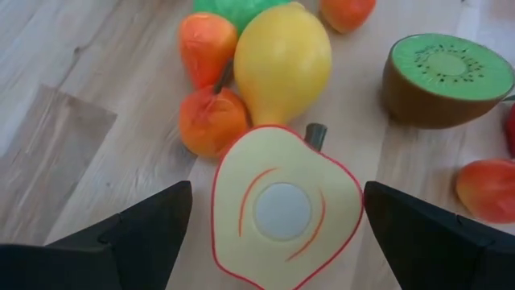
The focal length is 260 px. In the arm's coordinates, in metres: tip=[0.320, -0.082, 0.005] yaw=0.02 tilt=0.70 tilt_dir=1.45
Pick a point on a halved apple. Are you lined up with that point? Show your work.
Halved apple: pixel (286, 205)
Where the gripper would land if lowered vertically: (283, 193)
Gap right in the image ≈ -0.003 m
Gap up in the image ≈ -0.007 m
Image right, in the arm's axes = (cos(yaw), sin(yaw)) = (cos(0.02), sin(0.02)) = (1.000, 0.020)
Image up, in the arm's axes = (-sin(yaw), cos(yaw)) = (-0.020, 1.000)
Move = gap right × image right + gap up × image up = -0.003 × (1.000, 0.020) + (-0.007) × (-0.020, 1.000) = (-0.003, -0.007) m
Goal = tip + move = (0.320, -0.082) + (-0.003, -0.007) = (0.317, -0.089) m
Distance to move = √((-0.003)² + (-0.007)²) = 0.008 m
Lined up (within 0.02 m)? 0.008 < 0.02, so yes
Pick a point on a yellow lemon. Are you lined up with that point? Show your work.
Yellow lemon: pixel (282, 60)
Where the gripper would land if lowered vertically: (283, 193)
Gap right in the image ≈ -0.005 m
Gap up in the image ≈ 0.046 m
Image right, in the arm's axes = (cos(yaw), sin(yaw)) = (cos(0.02), sin(0.02)) = (1.000, 0.020)
Image up, in the arm's axes = (-sin(yaw), cos(yaw)) = (-0.020, 1.000)
Move = gap right × image right + gap up × image up = -0.005 × (1.000, 0.020) + 0.046 × (-0.020, 1.000) = (-0.006, 0.046) m
Goal = tip + move = (0.320, -0.082) + (-0.006, 0.046) = (0.314, -0.036) m
Distance to move = √((-0.006)² + 0.046²) = 0.046 m
Lined up (within 0.02 m)? 0.046 ≥ 0.02, so no
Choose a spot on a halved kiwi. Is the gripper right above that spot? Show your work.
Halved kiwi: pixel (447, 76)
Where the gripper would land if lowered vertically: (283, 193)
Gap right in the image ≈ 0.070 m
Gap up in the image ≈ 0.049 m
Image right, in the arm's axes = (cos(yaw), sin(yaw)) = (cos(0.02), sin(0.02)) = (1.000, 0.020)
Image up, in the arm's axes = (-sin(yaw), cos(yaw)) = (-0.020, 1.000)
Move = gap right × image right + gap up × image up = 0.070 × (1.000, 0.020) + 0.049 × (-0.020, 1.000) = (0.069, 0.050) m
Goal = tip + move = (0.320, -0.082) + (0.069, 0.050) = (0.389, -0.032) m
Distance to move = √(0.069² + 0.050²) = 0.085 m
Lined up (within 0.02 m)? 0.085 ≥ 0.02, so no
